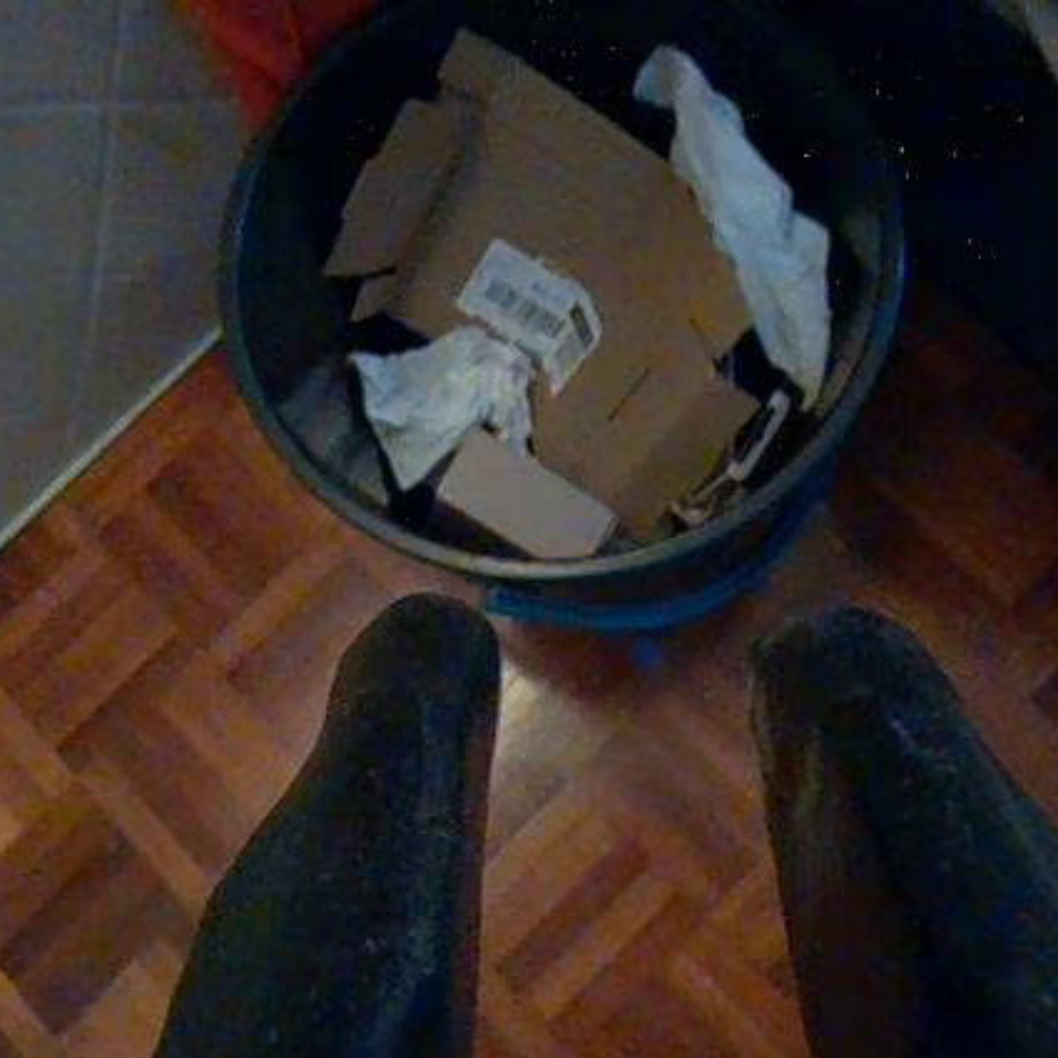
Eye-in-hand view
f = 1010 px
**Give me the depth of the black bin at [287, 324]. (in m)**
0.454 m

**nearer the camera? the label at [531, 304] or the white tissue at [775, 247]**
the white tissue

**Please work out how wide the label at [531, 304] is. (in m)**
0.045 m

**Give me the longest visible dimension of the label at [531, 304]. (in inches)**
2.8 in

